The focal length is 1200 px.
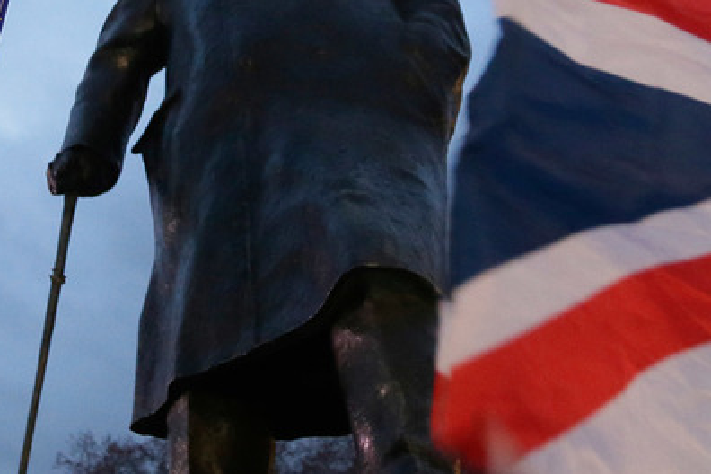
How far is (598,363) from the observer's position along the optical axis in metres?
2.49

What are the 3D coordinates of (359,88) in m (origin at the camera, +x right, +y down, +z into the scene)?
(0.01, -0.41, 3.39)

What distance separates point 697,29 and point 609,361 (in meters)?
0.94

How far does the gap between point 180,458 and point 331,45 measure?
125 cm

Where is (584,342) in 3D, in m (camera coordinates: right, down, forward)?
(0.46, 0.21, 2.51)

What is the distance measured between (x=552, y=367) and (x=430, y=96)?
4.02ft

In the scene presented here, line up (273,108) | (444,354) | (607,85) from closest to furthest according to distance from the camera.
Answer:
(444,354), (607,85), (273,108)

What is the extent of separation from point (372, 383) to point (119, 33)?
5.67 ft

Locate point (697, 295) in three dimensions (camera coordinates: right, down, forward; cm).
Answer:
(71, 12, 260)

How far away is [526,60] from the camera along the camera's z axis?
2857 mm

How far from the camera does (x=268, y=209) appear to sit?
321 cm

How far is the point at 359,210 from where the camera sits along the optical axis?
9.95ft

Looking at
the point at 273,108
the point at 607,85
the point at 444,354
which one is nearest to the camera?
the point at 444,354

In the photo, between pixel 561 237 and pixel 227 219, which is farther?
pixel 227 219

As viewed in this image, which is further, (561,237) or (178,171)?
(178,171)

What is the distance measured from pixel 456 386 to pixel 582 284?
383 millimetres

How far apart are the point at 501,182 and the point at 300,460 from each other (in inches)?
774

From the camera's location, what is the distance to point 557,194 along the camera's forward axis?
8.73 ft

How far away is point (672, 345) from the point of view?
2.54 m

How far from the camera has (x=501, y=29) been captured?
2.91m

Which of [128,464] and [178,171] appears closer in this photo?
[178,171]

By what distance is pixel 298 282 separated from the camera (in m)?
3.03

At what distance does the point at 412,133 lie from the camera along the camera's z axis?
3.36m
